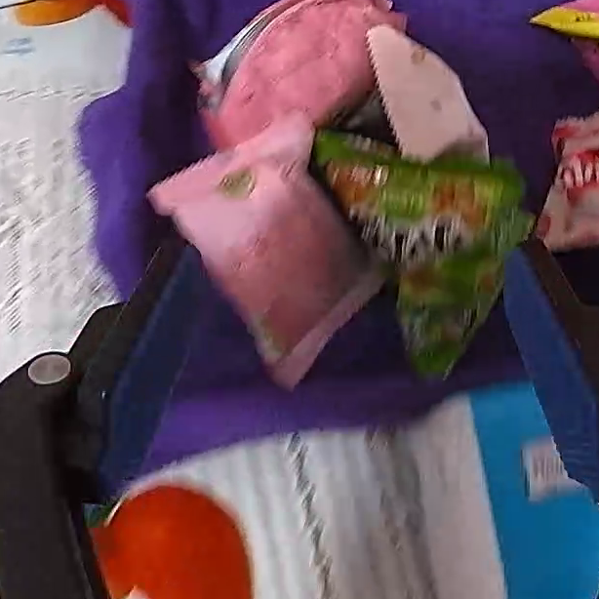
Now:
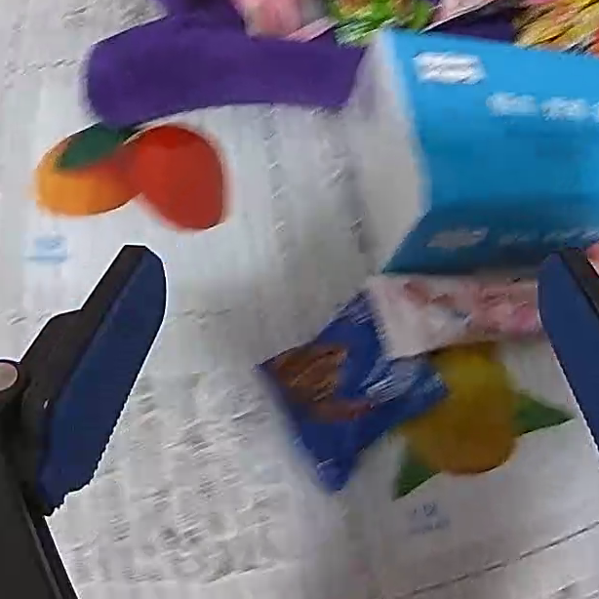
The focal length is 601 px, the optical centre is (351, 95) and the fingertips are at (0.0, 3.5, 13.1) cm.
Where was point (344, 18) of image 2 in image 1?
[403, 297]
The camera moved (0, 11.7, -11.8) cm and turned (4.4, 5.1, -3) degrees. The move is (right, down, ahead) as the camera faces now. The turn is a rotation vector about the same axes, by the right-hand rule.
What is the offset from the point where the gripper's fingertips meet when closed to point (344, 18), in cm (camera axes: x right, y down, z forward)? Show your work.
In image 1: (403, 297)
Lens distortion: small
With the camera's turn undone = (403, 297) rotated by (-4.4, -5.1, 3) degrees = (338, 350)
Shift in y = 350 - 18 = 332 px
Pixels from centre = 350 - 95 = 255 px
Depth = (focal length · move down - pixels from centre · move ahead) / shift = (601 · 11.7 - 255 · (-11.8)) / 332 = (7031.7 - (-3009)) / 332 = 10040.7 / 332 = 30.2 cm
Right of the camera = (x - centre x) · depth / focal length = (344 - 351) · 30.2 / 601 = -0.4 cm
Down from the camera = (y - centre y) · depth / focal length = (18 - 95) · 30.2 / 601 = -3.9 cm
Offset = (right, down, depth) - fingertips = (-0.4, -3.9, 30.2) - (0.0, 3.5, 13.1) = (-0.4, -7.4, 17.1) cm
Would closing now pinch that exact spot? no
